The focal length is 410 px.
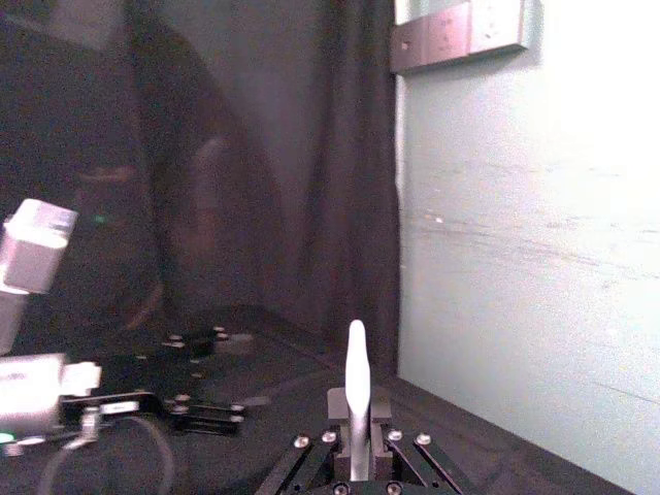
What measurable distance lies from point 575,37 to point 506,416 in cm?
66.4

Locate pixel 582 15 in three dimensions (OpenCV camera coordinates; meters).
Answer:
(0.375, -0.345, 0.597)

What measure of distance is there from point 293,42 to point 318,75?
7.6 centimetres

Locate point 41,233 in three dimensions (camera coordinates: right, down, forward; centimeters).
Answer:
(-16.3, -0.8, 22.8)

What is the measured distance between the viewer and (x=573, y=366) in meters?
0.67

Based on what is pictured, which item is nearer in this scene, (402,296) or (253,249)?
(253,249)

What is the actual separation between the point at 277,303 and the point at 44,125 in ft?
1.73

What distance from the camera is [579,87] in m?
0.61

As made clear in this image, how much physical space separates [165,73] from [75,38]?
135 millimetres

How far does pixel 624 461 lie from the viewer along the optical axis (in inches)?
25.06

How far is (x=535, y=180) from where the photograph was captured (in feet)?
2.23

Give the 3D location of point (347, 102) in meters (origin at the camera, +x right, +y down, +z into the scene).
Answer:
(0.036, -0.299, 0.830)

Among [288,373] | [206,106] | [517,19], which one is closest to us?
[288,373]

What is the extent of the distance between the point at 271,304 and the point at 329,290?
0.430ft

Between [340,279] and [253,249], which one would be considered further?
[340,279]

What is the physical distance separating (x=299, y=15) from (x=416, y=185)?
40.4cm

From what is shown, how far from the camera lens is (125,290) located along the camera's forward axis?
0.74 metres

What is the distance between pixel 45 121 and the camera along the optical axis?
2.074 feet

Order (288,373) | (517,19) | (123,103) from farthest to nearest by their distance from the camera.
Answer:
(123,103)
(517,19)
(288,373)

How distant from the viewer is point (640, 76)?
0.56m

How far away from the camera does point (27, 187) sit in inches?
25.09

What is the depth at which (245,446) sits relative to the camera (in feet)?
1.40

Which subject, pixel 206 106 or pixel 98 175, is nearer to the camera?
pixel 98 175
